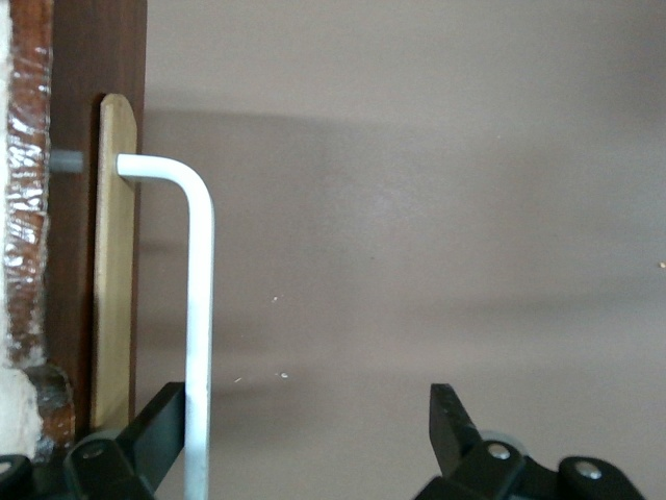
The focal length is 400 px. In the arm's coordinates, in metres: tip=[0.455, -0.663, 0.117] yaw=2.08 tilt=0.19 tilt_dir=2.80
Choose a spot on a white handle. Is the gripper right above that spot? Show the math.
White handle: at (137, 167)
Spot straight below the gripper: (297, 348)
Gap right in the picture ≈ -0.061 m
Gap up in the picture ≈ 0.092 m
Picture right, in the arm's axes = (cos(yaw), sin(yaw)) = (cos(2.08), sin(2.08)) = (-0.487, 0.873)
Picture up, in the arm's axes = (-sin(yaw), cos(yaw)) = (-0.873, -0.487)
Move = gap right × picture right + gap up × picture up = -0.061 × (-0.487, 0.873) + 0.092 × (-0.873, -0.487) = (-0.051, -0.098) m
Goal = tip + move = (0.455, -0.663) + (-0.051, -0.098) = (0.404, -0.761) m
Distance to move = √((-0.051)² + (-0.098)²) = 0.110 m
Lined up (within 0.02 m)? 0.110 ≥ 0.02, so no
